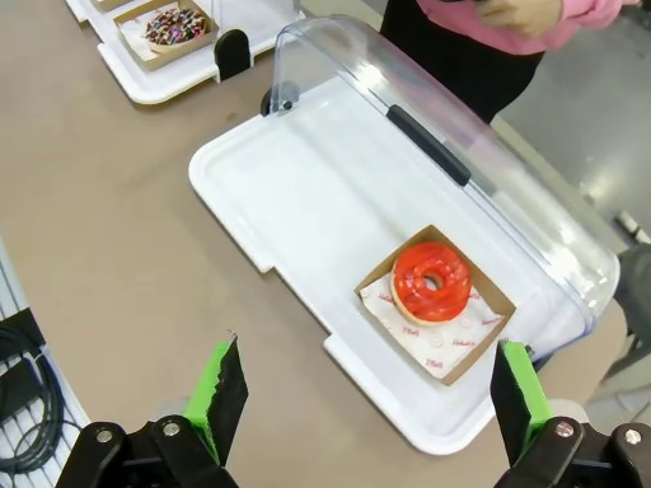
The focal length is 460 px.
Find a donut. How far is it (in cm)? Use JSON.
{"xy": [430, 285], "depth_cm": 50.2}
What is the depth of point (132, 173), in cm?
53.7
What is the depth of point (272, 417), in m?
0.44
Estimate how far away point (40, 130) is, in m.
0.54
